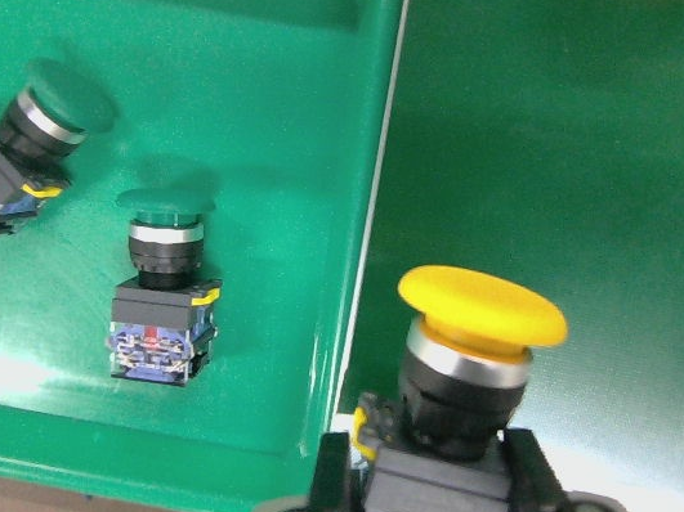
true length of the yellow button at x=479, y=311 - 1.6 inches
measured depth of the yellow button at x=479, y=311 - 5.4 inches
